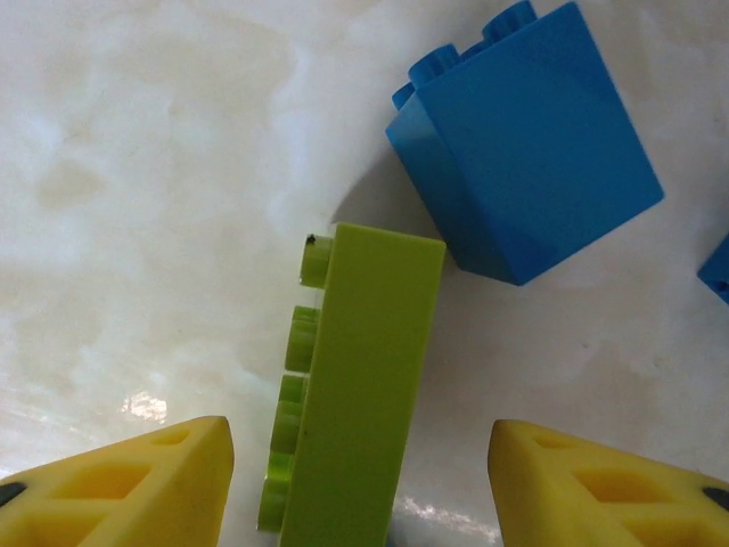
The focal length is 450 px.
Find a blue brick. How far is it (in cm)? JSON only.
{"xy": [523, 147], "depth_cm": 7.6}
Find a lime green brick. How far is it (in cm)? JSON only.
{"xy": [359, 376], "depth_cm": 7.6}
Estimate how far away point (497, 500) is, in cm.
9.0
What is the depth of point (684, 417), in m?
0.12
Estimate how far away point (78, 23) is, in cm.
9.5
